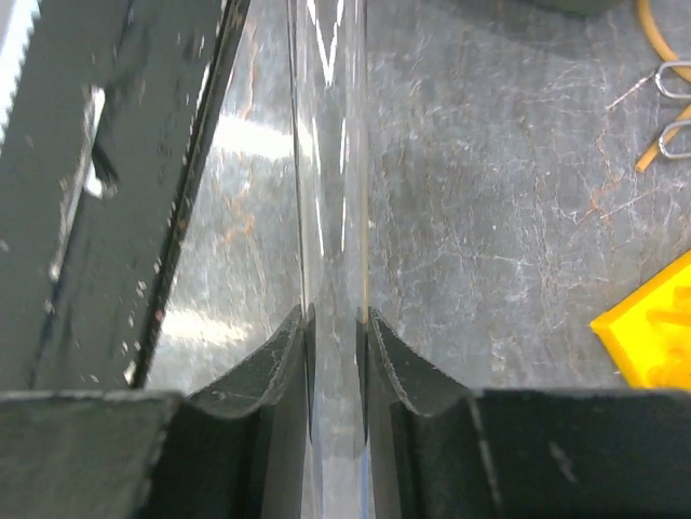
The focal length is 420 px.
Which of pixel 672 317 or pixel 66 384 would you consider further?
pixel 672 317

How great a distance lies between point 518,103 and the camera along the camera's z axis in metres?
0.328

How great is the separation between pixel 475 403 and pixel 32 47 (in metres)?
0.355

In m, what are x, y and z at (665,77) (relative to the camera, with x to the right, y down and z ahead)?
(0.267, -0.152, 0.347)

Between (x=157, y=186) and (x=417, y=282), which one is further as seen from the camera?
(x=417, y=282)

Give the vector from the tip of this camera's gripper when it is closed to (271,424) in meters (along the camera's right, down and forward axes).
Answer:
(-0.009, 0.005, -0.084)

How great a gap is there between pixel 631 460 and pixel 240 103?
31.0 centimetres

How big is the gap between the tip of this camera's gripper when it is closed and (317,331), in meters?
0.030

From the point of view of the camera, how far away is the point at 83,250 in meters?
0.279

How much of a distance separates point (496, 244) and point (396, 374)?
0.856ft

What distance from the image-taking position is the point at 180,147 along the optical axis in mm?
290

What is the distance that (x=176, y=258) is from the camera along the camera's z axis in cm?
29.1

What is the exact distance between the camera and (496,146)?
0.325m

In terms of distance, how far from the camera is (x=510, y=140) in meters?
0.327

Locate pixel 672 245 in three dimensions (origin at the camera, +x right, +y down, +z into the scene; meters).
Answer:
(0.272, -0.012, 0.346)

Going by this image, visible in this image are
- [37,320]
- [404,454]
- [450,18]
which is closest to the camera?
[404,454]

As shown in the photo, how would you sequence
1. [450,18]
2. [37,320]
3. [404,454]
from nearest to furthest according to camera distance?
[404,454] < [37,320] < [450,18]

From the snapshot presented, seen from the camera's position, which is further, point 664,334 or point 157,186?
point 664,334

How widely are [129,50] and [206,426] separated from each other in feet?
1.048

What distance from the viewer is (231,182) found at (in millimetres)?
296

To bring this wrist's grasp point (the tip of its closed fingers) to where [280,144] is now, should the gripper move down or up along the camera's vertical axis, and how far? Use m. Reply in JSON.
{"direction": "up", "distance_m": 0.104}

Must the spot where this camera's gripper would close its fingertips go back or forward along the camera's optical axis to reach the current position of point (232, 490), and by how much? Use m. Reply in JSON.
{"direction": "back", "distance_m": 0.095}

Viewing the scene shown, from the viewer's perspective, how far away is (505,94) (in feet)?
1.072

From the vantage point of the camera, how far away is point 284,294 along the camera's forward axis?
0.300 metres

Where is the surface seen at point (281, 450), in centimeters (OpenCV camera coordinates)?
(-1.1, 3.4, 7.5)

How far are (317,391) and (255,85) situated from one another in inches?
9.80

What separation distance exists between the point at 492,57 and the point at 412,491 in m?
0.342
